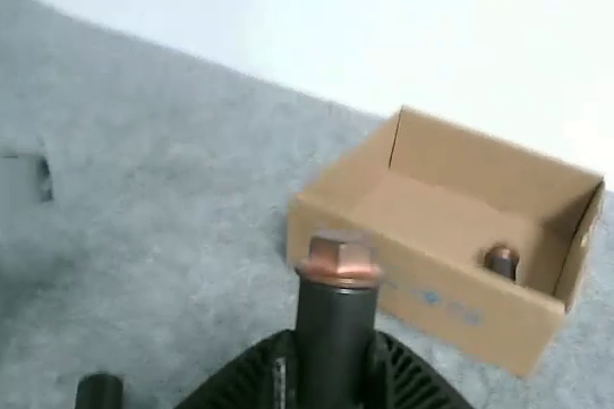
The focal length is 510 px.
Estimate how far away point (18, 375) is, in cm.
22.7
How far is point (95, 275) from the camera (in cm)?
27.9
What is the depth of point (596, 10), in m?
0.370
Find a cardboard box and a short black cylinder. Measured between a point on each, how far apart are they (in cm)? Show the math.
Cardboard box: at (438, 190), depth ≈ 39.1 cm
Short black cylinder: at (335, 317), depth ≈ 11.3 cm
Difference in the image plane ≈ 9.0 cm
Depth difference = 39.1 - 11.3 = 27.8 cm
Straight-line distance = √(difference in the image plane² + depth difference²) = √(9.0² + 27.8²) = 29.2 cm
